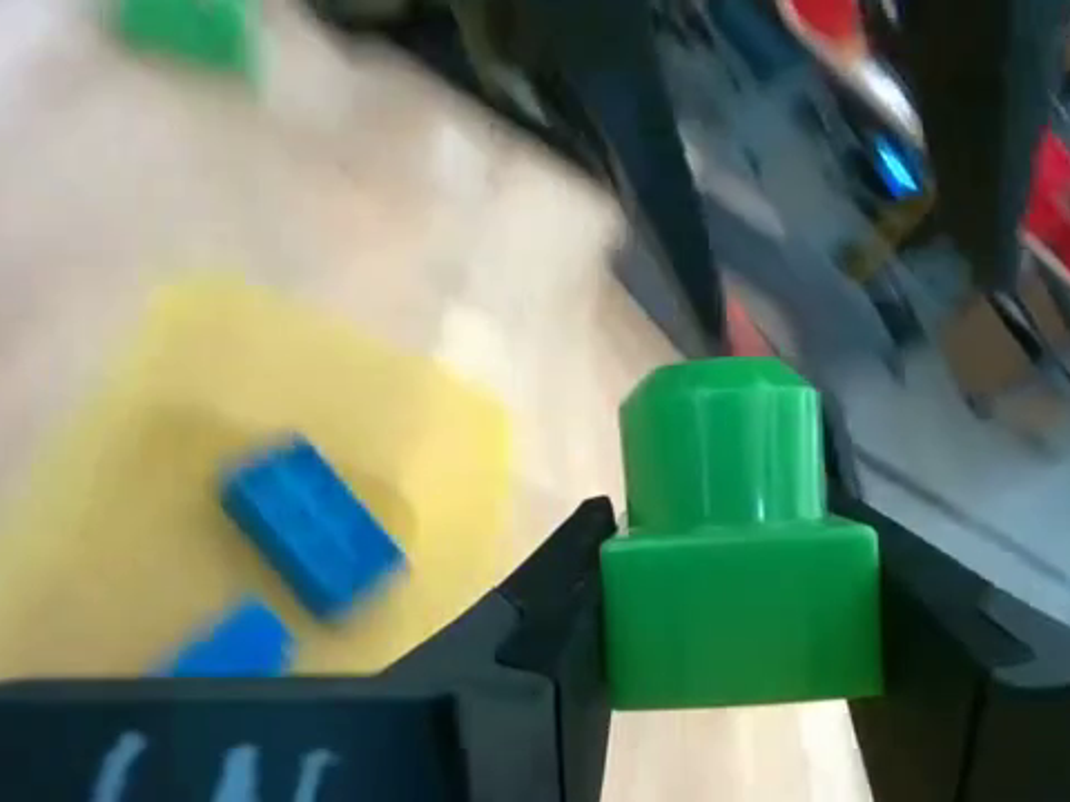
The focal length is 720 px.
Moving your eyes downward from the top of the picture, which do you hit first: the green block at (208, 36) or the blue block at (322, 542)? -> the green block
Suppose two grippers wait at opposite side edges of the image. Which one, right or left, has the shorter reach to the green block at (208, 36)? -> left
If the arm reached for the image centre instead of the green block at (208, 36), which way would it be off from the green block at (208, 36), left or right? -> right
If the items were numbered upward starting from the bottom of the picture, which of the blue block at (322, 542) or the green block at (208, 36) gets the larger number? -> the green block
